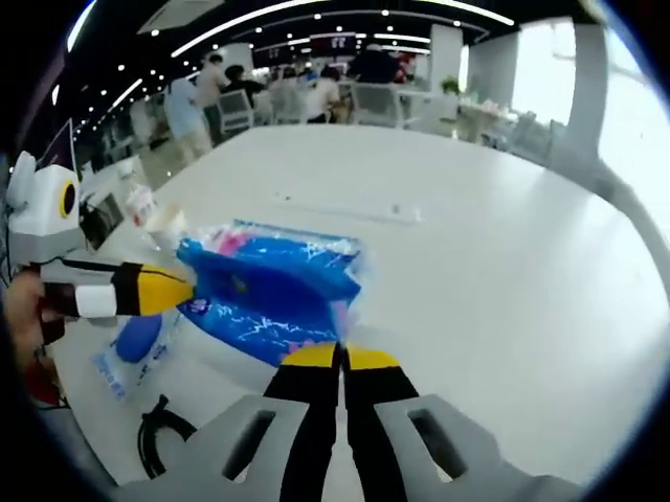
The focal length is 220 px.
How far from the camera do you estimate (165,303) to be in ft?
0.38

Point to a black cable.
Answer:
[162,439]

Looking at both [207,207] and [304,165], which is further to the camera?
[304,165]

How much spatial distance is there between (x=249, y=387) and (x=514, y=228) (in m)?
0.47

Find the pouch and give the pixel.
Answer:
[131, 345]

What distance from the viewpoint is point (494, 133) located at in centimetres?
184.1

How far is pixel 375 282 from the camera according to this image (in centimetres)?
25.7

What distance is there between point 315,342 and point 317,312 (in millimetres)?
19

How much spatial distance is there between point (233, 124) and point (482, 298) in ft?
9.29

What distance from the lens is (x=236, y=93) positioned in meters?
1.86

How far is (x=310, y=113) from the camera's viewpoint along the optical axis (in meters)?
1.97

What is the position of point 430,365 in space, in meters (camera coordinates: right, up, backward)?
(0.089, -0.115, -0.181)

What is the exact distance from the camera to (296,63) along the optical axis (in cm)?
229.6

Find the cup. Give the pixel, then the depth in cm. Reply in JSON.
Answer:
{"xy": [168, 222], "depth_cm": 26.0}

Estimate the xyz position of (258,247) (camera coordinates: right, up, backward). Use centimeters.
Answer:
(-6.1, 0.0, -15.9)

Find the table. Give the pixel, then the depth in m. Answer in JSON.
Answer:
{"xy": [503, 261], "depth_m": 0.267}

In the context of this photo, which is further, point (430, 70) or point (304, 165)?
point (430, 70)

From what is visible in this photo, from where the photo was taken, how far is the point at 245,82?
1942 mm

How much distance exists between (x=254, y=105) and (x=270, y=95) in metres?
0.23

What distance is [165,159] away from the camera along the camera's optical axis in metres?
3.05
